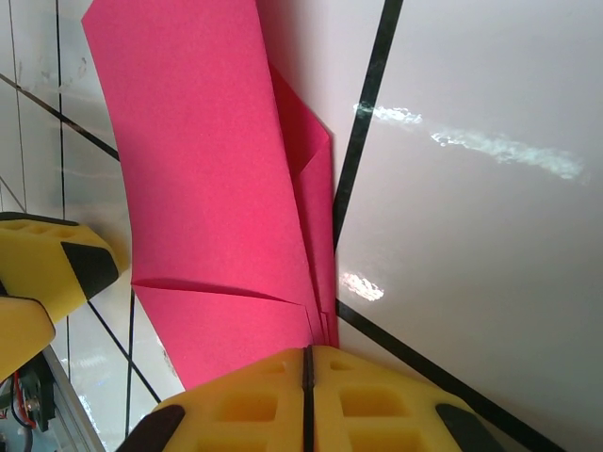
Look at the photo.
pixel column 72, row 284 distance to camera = 7 in
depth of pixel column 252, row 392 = 3 in
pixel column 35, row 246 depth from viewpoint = 6 in
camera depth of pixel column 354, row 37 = 3 in
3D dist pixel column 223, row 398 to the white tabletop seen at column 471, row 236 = 2 in
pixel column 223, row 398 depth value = 3 in
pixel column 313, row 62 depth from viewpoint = 3 in
